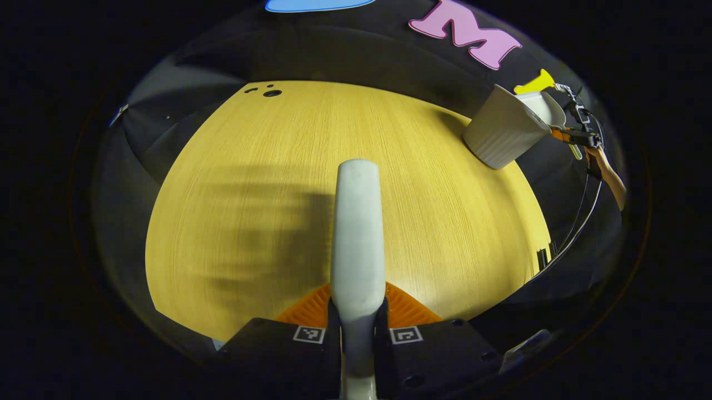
I need the actual distance from the spot at (467, 210) to the spot at (223, 108), not the on-screen one.
Answer: Measured point to point, the spot at (467, 210) and the spot at (223, 108) are 20.4 in apart.
I need the actual distance from the spot at (328, 306) to the spot at (460, 163), not the on-screen one.
Answer: Measured point to point, the spot at (328, 306) and the spot at (460, 163) are 13.8 in apart.
I need the actual distance from the spot at (225, 198) to the spot at (308, 231), not the on-screen one.
Answer: Measured point to point, the spot at (225, 198) and the spot at (308, 231) are 4.5 in apart.
Tell me the distance between the camera and the spot at (223, 108).
Answer: The distance from the camera to the spot at (223, 108) is 9.7 in.
Work out which of the spot at (295, 228) and the spot at (328, 306) is closer to the camera.
Answer: Of the spot at (295, 228) and the spot at (328, 306), the lower depth value goes to the spot at (328, 306).
How far does the spot at (308, 231) lie from the point of view of this shot?
Answer: Relative to the camera, the spot at (308, 231) sits at a depth of 7.0 in.
